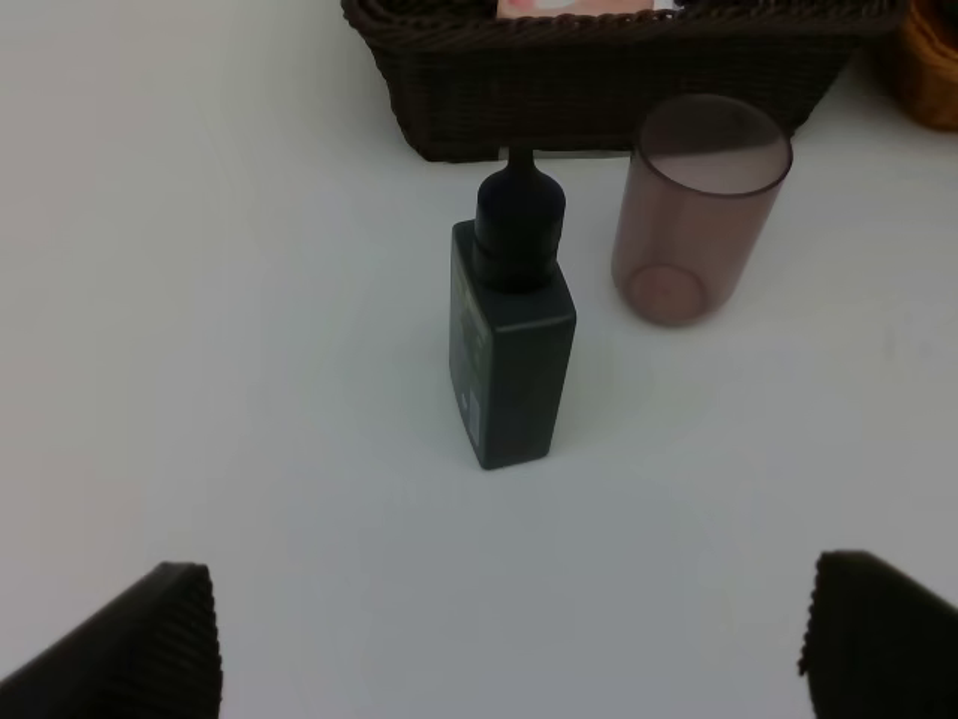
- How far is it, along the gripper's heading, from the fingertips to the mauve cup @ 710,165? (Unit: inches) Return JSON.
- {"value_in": 12.3}
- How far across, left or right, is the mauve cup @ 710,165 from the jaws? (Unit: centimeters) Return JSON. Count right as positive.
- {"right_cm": 10.0}
